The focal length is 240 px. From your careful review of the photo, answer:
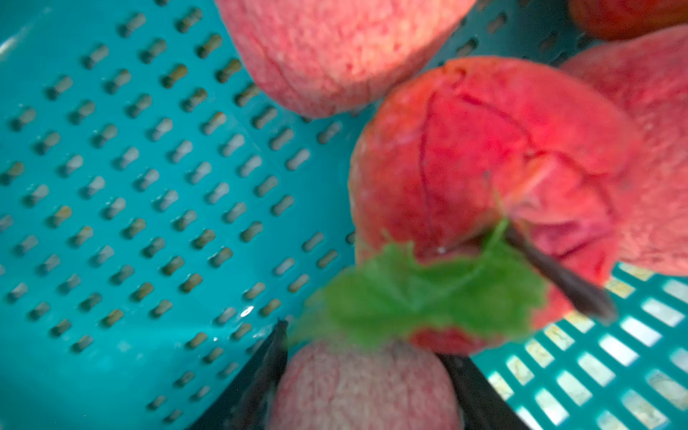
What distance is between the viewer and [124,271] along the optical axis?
0.094m

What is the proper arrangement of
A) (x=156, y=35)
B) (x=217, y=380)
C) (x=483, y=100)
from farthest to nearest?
(x=217, y=380) → (x=156, y=35) → (x=483, y=100)

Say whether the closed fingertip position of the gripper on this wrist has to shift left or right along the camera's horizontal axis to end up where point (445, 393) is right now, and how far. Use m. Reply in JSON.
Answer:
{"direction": "right", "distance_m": 0.025}

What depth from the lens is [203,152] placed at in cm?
8.9

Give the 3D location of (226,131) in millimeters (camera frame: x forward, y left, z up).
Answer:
(88, 47, 25)

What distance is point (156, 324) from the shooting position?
0.096 m

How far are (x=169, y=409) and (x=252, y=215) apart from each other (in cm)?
8.7

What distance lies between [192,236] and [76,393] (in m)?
0.073

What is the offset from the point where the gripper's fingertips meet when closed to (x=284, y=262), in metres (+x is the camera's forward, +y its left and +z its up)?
(0.005, 0.029, 0.027)

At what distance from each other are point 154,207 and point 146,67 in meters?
0.046

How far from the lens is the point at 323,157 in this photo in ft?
0.309

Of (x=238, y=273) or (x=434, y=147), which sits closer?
(x=434, y=147)

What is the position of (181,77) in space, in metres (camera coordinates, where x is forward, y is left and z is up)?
(0.085, 0.061, 0.041)

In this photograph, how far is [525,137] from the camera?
4.6 cm

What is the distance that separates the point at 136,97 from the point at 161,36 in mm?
21

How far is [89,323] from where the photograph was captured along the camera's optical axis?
0.306 ft

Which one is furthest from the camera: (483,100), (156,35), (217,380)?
(217,380)

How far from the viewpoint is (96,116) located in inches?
3.31

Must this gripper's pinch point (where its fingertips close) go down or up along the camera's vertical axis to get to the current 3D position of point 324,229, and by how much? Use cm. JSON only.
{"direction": "up", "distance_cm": 4.0}

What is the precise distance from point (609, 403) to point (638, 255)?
0.054 m

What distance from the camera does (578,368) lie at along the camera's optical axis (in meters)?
0.098

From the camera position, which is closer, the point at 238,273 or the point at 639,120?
the point at 639,120

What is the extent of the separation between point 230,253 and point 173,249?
20 mm

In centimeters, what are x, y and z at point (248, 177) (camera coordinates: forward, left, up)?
(9.2, 4.1, 0.9)

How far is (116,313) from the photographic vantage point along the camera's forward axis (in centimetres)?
9.4

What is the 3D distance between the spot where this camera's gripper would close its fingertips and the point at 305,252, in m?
0.038

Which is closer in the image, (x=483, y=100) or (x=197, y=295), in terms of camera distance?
(x=483, y=100)
